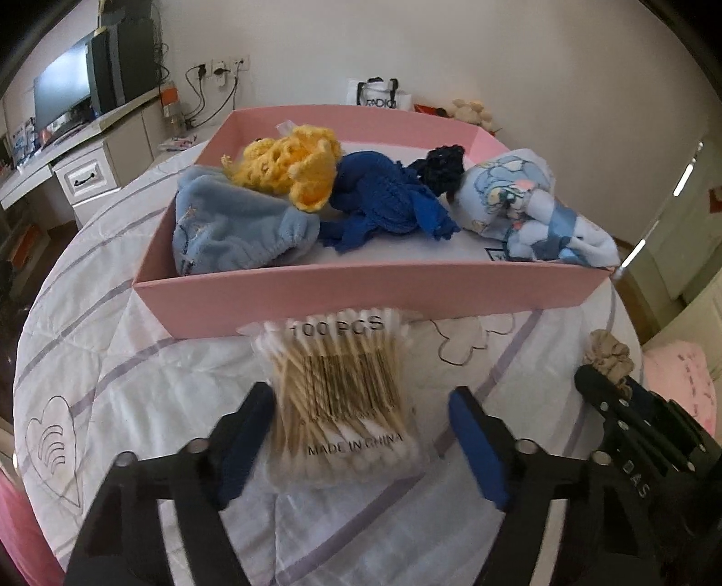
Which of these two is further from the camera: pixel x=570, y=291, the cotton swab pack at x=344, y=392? pixel x=570, y=291
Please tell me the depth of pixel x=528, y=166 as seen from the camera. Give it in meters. roughly 0.128 metres
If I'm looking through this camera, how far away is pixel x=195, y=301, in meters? roughly 0.090 metres
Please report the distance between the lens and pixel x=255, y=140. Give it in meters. roughly 0.240 metres
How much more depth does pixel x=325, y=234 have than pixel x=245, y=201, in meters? roughly 0.031 metres
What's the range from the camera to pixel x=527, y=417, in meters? roughly 0.103 metres
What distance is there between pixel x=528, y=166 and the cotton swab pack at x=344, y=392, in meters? roughly 0.149 metres
